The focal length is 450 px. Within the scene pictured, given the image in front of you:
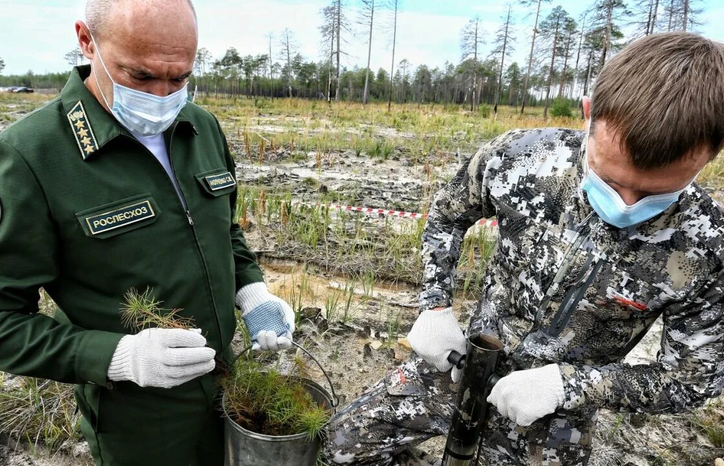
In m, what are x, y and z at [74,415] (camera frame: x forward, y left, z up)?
(2.29, 1.43, -0.91)

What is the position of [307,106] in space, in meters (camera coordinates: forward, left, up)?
(28.00, 3.41, 8.02)

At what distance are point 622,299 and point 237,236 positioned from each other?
141cm

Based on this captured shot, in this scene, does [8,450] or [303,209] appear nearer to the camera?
[8,450]

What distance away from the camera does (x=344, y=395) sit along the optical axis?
2624 millimetres

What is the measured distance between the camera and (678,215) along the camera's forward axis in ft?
4.30

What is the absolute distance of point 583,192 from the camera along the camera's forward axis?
1.41 m

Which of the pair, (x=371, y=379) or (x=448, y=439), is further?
(x=371, y=379)

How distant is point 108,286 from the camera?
50.5 inches

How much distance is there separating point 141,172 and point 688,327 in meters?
1.71

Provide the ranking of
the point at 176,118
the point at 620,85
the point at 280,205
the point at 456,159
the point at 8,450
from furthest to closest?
the point at 456,159, the point at 280,205, the point at 8,450, the point at 176,118, the point at 620,85

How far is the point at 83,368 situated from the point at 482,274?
3082mm

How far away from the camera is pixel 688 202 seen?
1.31 meters

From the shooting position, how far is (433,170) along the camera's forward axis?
7.98 metres

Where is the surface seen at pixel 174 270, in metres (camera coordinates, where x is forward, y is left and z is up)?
(1.34, 0.56, -0.11)

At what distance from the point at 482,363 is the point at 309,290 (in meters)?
2.29

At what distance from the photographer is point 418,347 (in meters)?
1.68

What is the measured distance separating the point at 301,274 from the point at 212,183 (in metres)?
2.31

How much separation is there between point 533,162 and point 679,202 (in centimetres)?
44

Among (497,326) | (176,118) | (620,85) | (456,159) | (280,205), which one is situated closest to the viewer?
(620,85)

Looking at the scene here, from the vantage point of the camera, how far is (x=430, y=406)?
1.71 meters

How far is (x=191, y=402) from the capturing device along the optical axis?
1470 millimetres

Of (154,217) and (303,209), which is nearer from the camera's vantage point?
(154,217)
